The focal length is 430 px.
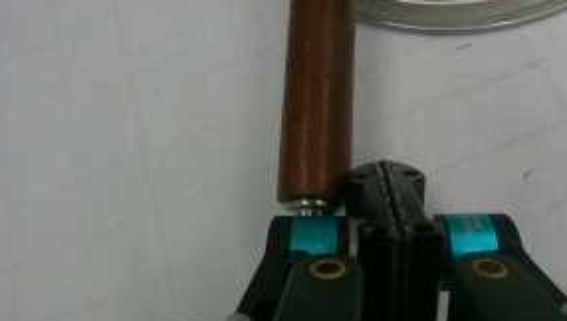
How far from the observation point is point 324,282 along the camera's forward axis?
0.066m

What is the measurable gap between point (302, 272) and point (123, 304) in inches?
3.02

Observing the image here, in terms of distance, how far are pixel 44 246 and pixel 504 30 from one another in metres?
0.153

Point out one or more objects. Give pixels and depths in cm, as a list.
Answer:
- wooden handle (318,76): 10.3 cm

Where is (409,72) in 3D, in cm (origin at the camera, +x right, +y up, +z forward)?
(3.8, 2.6, 12.6)

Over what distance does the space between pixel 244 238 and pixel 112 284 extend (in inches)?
1.61

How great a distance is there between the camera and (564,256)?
0.097 metres

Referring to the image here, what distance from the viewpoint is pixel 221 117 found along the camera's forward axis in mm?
138

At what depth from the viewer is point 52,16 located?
17.3 centimetres

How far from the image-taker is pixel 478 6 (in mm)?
125

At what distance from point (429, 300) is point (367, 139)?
0.058 m

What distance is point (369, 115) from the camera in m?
0.125

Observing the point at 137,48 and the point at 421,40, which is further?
the point at 137,48

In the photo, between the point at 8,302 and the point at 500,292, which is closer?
the point at 500,292

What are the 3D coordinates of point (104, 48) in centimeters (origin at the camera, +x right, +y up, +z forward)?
(-6.1, 3.9, 16.0)

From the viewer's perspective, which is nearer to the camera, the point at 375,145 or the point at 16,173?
the point at 375,145

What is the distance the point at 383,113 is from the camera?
0.407 feet

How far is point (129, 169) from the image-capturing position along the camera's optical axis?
0.140 m
